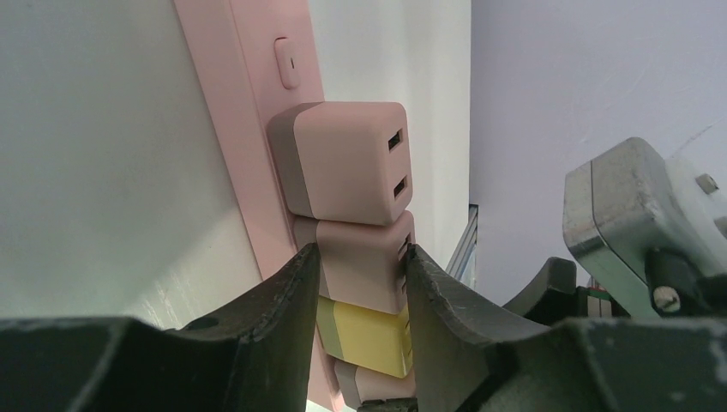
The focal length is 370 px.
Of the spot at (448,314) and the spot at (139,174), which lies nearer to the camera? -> Pretty sure it's the spot at (448,314).
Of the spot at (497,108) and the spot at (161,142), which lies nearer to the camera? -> Pretty sure it's the spot at (161,142).
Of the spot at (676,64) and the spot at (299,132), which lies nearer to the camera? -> Pretty sure it's the spot at (299,132).
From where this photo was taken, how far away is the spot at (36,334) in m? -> It's 0.033 meters away.
